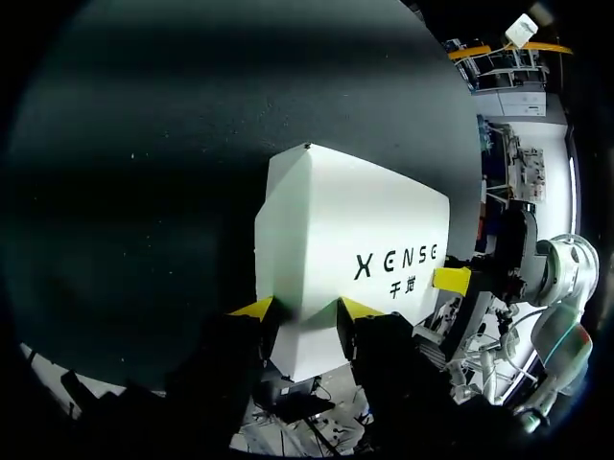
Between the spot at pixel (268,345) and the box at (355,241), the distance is 70 millimetres.
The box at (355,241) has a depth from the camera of 108 millimetres.
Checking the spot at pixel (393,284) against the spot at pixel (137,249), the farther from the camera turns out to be the spot at pixel (393,284).
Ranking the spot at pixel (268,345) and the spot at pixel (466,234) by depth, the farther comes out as the spot at pixel (466,234).
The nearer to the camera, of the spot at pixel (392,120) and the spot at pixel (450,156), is the spot at pixel (392,120).
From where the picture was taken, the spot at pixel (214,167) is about 108 millimetres away.
